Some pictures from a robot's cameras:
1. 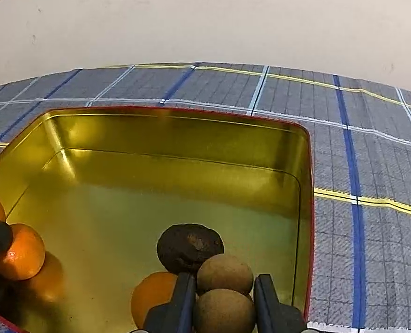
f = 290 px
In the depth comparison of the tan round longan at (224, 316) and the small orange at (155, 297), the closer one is the tan round longan.
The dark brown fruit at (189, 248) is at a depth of 5.8in.
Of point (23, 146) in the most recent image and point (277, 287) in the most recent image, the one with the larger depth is point (23, 146) in the most recent image.
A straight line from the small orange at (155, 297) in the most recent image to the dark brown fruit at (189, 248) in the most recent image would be 1.3in long.
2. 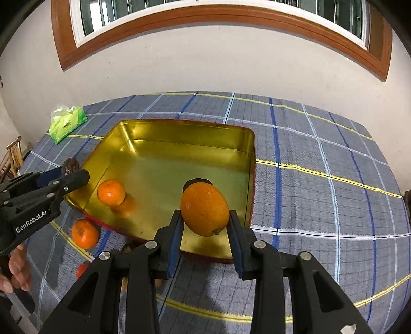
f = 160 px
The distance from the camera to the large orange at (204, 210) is 4.0in.
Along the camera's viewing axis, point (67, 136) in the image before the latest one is 10.2in out.
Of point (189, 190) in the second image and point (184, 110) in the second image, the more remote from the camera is point (184, 110) in the second image.
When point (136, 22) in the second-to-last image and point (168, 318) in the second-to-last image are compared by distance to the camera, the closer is point (168, 318) in the second-to-last image.
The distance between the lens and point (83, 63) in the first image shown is 23.8in.
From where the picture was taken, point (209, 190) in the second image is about 4.3in away.
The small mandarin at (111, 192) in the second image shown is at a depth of 7.0in.
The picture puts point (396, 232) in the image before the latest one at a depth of 6.9in.
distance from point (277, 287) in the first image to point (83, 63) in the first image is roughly 25.2in
